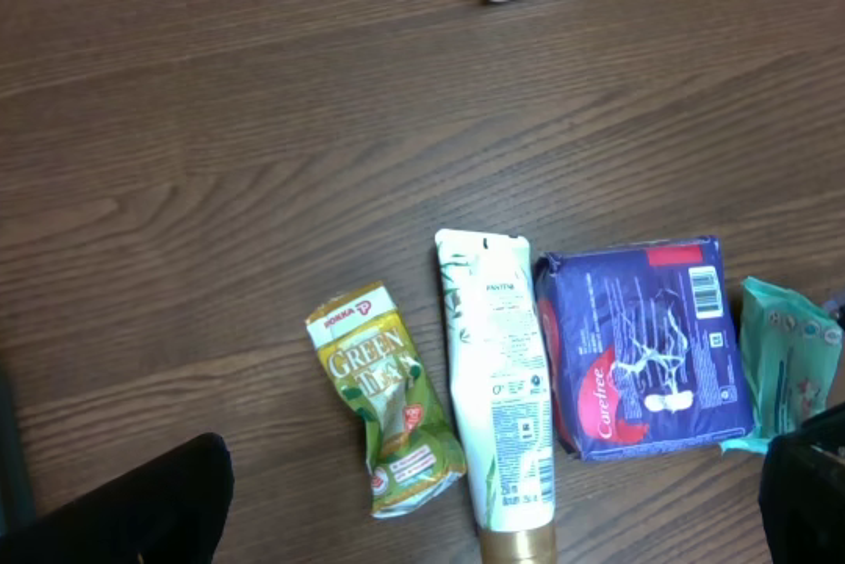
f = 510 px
**Question:** In the left-right direction, how far is the barcode seen at (x=708, y=295) from the fingers? A rough figure will do. Write numbers in words.
**Answer:** Fourteen centimetres to the right.

**Question:** How much do the fingers need to go left or right to get in line with the purple pack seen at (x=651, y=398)? A rough figure will do. Write numbers in words.
**Answer:** Ten centimetres to the right.

**Question:** Tell me whether the jaws would still fall short of the teal packet seen at (x=791, y=336) once pushed 40 centimetres along their axis. Yes or no?
**Answer:** No.

